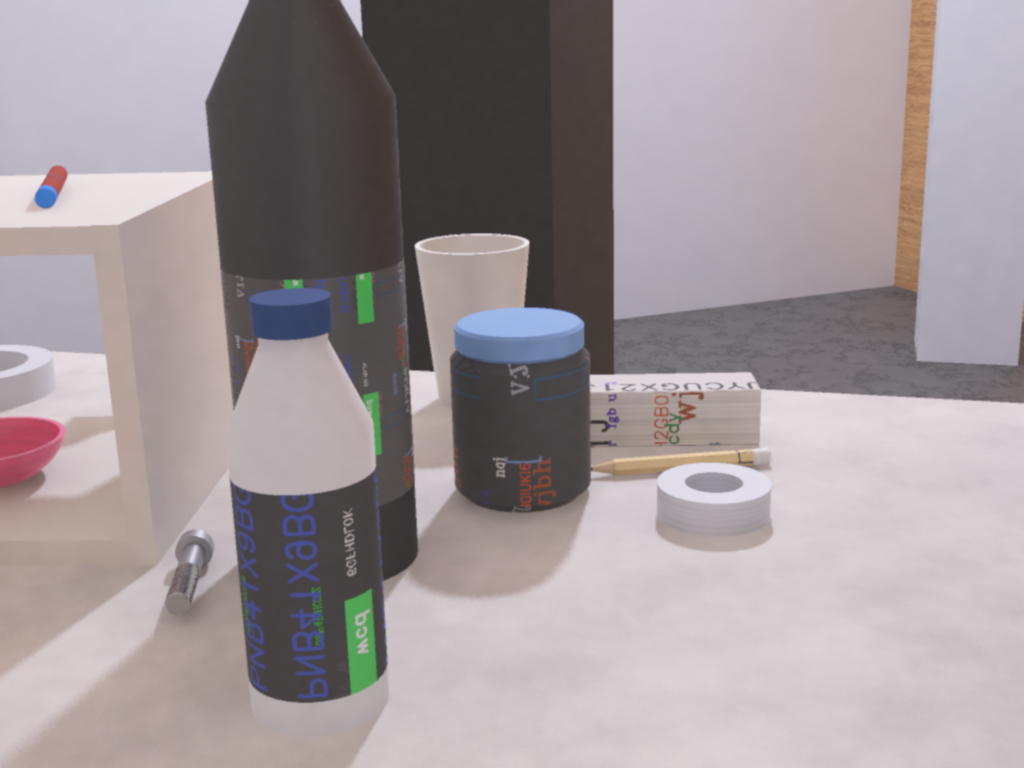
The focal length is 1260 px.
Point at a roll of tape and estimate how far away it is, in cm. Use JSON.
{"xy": [714, 509], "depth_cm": 66.2}
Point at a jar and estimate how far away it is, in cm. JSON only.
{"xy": [521, 409], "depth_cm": 68.2}
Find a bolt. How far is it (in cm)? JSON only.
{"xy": [188, 569], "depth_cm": 61.0}
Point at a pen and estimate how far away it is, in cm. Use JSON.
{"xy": [51, 187], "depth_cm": 66.7}
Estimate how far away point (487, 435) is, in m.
0.692
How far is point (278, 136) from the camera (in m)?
0.553
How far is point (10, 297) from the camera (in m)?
3.450
